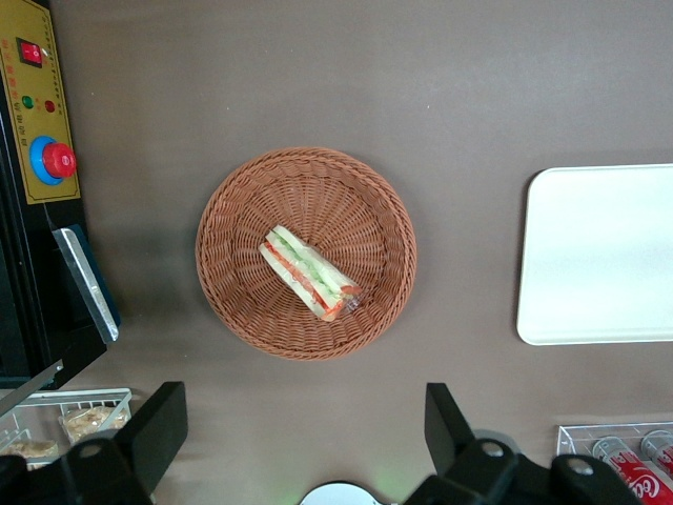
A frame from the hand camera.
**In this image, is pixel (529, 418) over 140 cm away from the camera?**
no

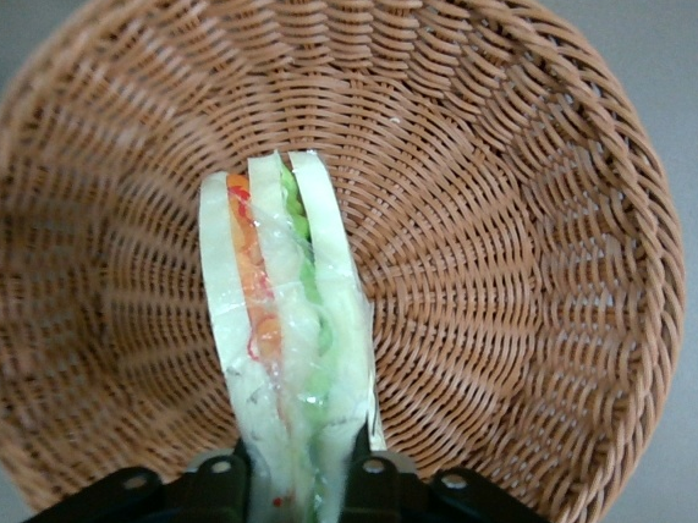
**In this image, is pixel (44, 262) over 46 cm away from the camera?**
no

